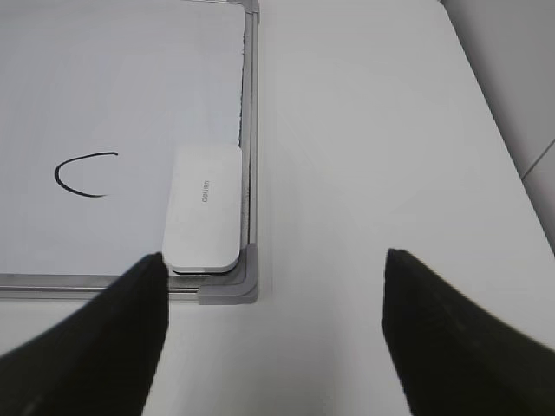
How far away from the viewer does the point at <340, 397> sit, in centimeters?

around 30.0 cm

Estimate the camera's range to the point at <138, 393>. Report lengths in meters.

around 0.097 m

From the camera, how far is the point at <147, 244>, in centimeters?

around 35.6 cm

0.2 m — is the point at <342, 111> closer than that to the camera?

no

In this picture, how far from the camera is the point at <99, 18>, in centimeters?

around 54.7 cm

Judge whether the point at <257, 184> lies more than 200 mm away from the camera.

yes

